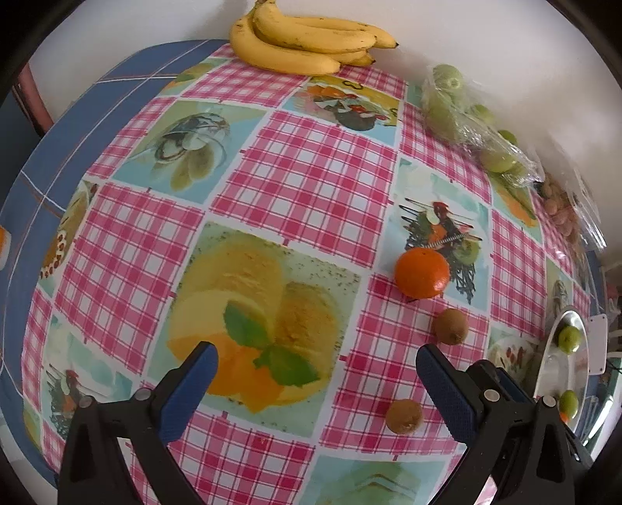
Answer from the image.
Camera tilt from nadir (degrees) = 21 degrees
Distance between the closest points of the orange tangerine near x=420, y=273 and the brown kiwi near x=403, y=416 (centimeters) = 6.4 cm
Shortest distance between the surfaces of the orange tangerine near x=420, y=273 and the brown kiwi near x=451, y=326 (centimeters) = 1.7 cm
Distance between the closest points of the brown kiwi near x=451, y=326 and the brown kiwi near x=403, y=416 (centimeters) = 4.6 cm
